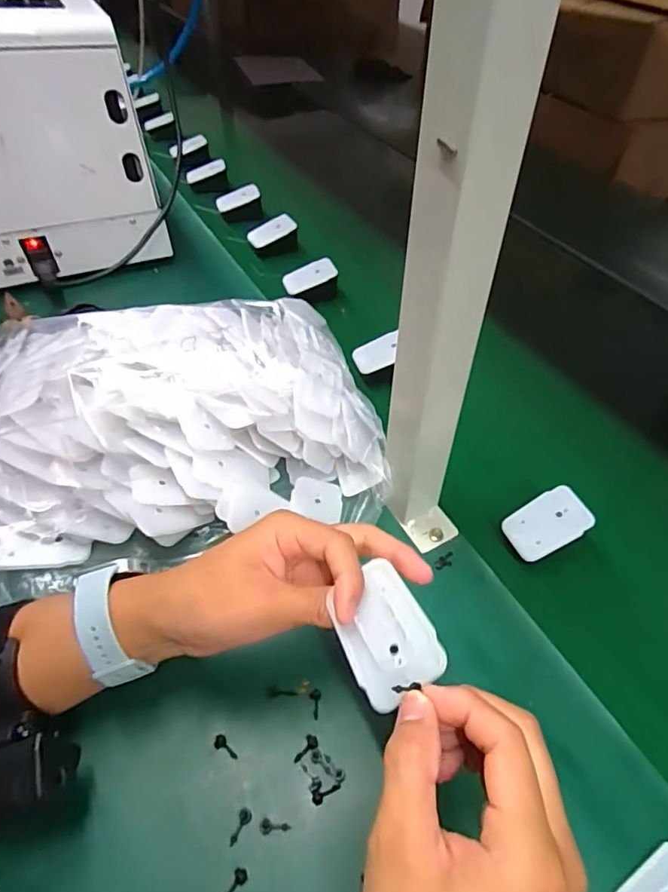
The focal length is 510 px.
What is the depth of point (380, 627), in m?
0.265
